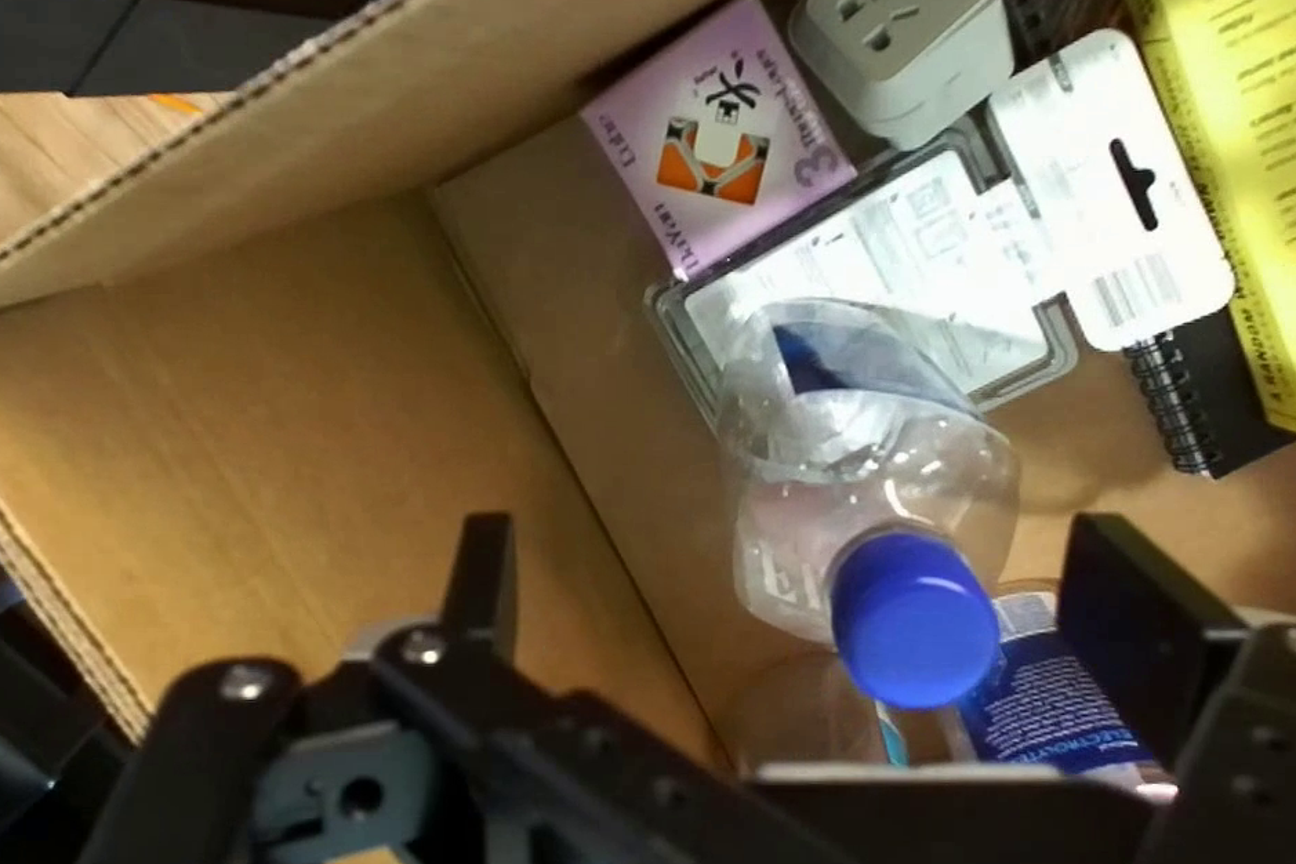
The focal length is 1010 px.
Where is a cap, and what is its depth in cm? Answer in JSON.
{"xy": [915, 624], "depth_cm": 18.9}
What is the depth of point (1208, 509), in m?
0.387
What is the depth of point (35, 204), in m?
1.301
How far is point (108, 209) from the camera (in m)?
0.133
